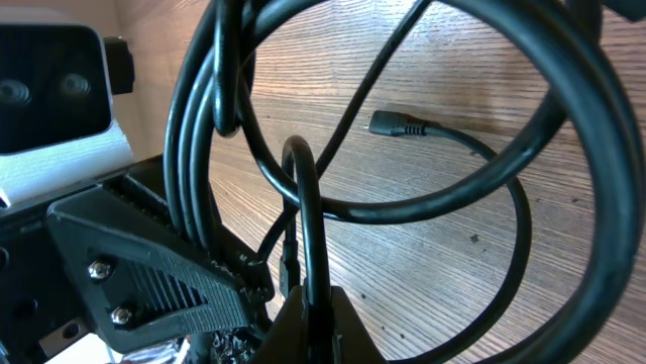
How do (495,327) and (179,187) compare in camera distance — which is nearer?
(179,187)

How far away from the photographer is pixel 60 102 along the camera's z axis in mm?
115

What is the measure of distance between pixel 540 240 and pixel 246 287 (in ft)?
0.489

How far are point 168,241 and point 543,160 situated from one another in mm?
165

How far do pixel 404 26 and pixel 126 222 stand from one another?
0.173m

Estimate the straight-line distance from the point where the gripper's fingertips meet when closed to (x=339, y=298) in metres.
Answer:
0.015

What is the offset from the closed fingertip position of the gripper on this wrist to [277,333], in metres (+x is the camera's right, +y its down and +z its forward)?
(-0.008, -0.005, -0.030)

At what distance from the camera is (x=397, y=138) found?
0.703ft

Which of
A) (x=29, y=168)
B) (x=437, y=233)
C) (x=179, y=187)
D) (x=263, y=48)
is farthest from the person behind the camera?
(x=263, y=48)

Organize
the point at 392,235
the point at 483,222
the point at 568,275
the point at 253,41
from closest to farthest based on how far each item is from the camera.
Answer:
the point at 253,41 → the point at 568,275 → the point at 483,222 → the point at 392,235

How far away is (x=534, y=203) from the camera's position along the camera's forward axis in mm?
162

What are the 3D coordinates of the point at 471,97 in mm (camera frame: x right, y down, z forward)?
(80, -44, 172)

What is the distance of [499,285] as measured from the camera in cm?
18.7

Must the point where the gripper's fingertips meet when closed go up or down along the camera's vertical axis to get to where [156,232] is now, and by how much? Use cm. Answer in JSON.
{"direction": "up", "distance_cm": 1.8}

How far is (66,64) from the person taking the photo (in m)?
0.113

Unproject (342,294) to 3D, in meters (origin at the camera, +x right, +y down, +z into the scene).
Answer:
(0.006, 0.030, 0.085)

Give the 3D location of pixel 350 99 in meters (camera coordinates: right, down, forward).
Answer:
(0.022, -0.059, 0.237)

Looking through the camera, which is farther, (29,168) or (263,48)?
(263,48)

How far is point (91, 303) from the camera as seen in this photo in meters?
0.125

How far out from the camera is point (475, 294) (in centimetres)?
19.9

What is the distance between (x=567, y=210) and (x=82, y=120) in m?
0.212

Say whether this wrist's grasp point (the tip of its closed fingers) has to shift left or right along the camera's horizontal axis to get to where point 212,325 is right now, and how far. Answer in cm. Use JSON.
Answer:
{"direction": "left", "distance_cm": 3.4}

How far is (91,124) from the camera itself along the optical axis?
0.418ft

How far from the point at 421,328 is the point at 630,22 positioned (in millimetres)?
210

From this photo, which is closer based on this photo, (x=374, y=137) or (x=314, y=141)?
(x=374, y=137)

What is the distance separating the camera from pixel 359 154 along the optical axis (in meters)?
0.243
